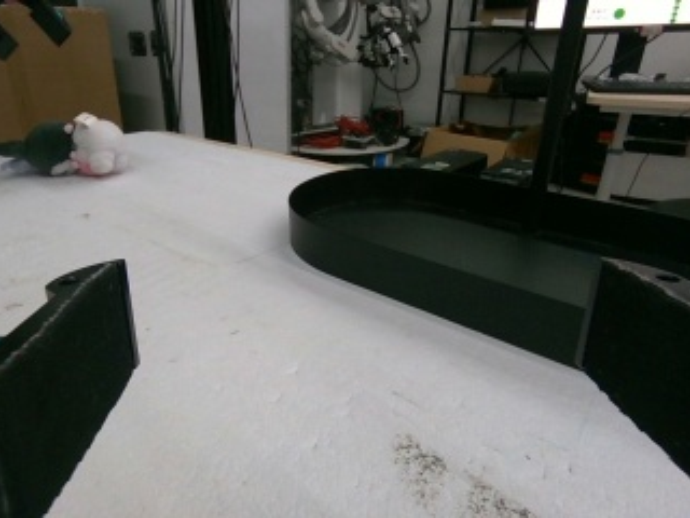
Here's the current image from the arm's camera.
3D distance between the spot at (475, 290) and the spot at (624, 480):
3.7 inches
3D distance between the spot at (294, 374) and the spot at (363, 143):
115.3 inches
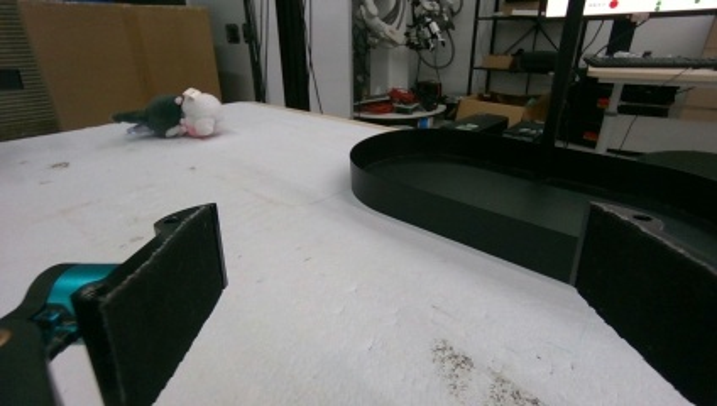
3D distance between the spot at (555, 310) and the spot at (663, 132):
70.5 inches
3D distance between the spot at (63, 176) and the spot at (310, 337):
14.2 inches
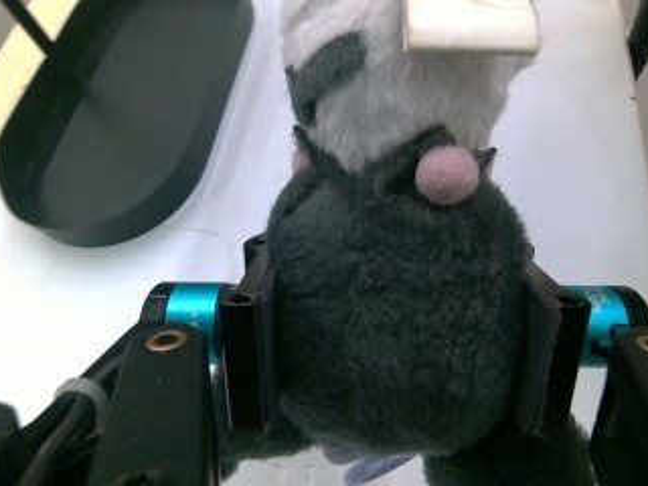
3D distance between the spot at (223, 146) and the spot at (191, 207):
2.2 inches
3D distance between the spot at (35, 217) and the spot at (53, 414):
12.6 inches
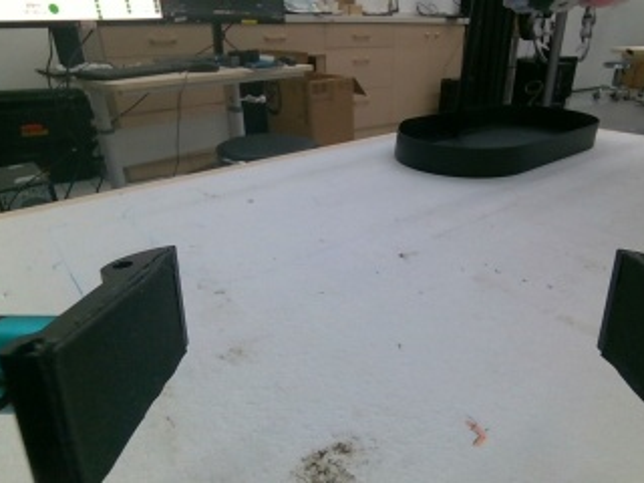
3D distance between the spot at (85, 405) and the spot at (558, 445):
6.1 inches
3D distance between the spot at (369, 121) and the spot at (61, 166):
74.4 inches
